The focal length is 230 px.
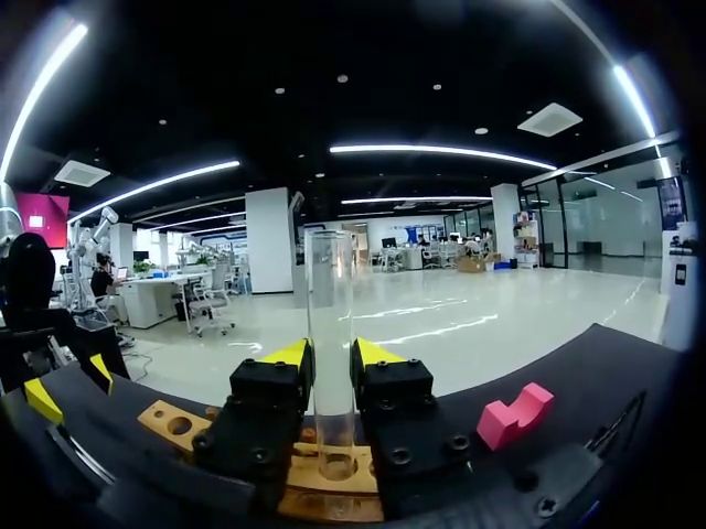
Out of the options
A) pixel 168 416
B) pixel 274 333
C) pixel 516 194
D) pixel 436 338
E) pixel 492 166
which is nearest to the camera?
pixel 168 416

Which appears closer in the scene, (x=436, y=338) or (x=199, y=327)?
(x=436, y=338)

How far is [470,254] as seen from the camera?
17.929ft

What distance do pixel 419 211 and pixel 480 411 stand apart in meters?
5.705

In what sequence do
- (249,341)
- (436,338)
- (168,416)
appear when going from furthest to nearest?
1. (249,341)
2. (436,338)
3. (168,416)

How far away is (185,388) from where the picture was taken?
1.314m

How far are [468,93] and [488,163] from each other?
252.4 cm

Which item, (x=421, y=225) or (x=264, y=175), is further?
(x=421, y=225)

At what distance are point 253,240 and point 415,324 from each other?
12.541 ft

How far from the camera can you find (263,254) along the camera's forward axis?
16.180 feet

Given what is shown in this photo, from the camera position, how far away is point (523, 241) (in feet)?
14.884

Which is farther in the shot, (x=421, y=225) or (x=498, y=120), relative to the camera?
(x=421, y=225)

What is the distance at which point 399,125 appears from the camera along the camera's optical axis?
303.2 centimetres

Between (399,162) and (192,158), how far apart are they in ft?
12.791

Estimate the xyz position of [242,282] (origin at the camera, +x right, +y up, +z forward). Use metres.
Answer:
(-2.229, -0.607, 5.068)

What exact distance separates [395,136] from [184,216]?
5.419 m

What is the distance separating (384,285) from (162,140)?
4867 millimetres

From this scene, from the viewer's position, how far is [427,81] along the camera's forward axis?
2.040 m

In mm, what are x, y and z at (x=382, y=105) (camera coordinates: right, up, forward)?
(583, 2023, 2603)

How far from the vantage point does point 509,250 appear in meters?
4.881

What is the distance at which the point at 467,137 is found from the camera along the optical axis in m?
3.139

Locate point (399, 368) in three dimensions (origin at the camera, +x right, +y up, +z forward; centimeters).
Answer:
(2.6, -4.8, 8.8)

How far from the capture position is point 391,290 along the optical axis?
174.62 inches
